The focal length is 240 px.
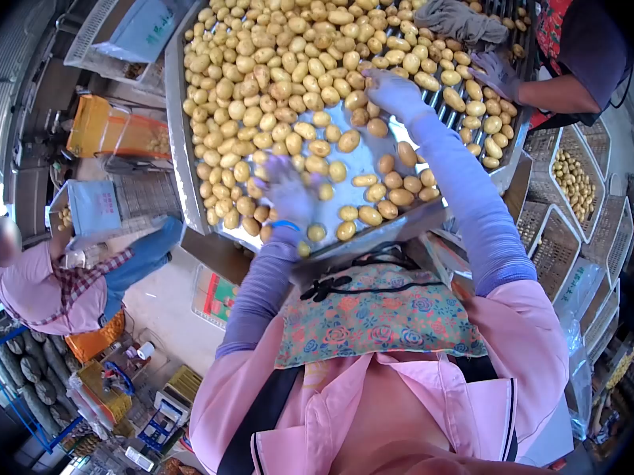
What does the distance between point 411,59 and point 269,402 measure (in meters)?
0.654

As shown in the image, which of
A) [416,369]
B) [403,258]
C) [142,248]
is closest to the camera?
[416,369]

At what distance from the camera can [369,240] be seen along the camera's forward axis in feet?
1.689

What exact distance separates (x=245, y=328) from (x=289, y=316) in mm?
88

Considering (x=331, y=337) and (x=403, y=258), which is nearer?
(x=331, y=337)

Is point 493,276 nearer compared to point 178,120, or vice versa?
point 493,276

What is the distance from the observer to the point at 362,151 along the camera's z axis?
0.522 meters

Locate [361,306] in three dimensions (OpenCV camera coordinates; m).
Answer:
(0.052, 0.081, 0.274)

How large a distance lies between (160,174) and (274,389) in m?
1.564

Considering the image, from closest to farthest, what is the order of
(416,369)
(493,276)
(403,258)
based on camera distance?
(416,369) → (493,276) → (403,258)

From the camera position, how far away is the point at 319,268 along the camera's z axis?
0.546 metres

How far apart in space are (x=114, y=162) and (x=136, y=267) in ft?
1.963

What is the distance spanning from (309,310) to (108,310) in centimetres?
107.3

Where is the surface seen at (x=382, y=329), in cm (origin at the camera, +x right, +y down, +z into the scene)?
(6.6, 9.2, 22.5)

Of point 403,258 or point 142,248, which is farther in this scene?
point 142,248

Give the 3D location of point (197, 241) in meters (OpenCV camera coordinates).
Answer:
(-0.443, 0.017, 0.831)

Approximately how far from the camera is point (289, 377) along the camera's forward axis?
216mm

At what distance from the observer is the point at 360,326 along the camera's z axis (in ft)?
0.806

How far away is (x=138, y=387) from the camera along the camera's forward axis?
186.9 cm

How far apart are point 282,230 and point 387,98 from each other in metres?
0.313

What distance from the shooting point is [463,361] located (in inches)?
6.97

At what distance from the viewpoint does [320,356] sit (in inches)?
8.64

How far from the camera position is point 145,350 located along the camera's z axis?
1.740 metres
